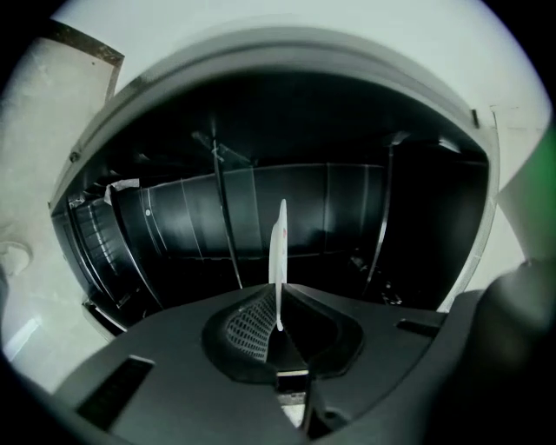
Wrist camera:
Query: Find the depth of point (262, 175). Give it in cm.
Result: 34.8 centimeters
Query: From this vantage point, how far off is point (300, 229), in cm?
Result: 40.3 centimeters
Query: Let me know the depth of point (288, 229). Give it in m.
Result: 0.405 meters
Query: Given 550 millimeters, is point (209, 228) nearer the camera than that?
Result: yes
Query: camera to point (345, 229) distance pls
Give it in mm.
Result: 404 millimeters
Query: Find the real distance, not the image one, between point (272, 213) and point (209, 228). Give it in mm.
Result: 217 millimeters
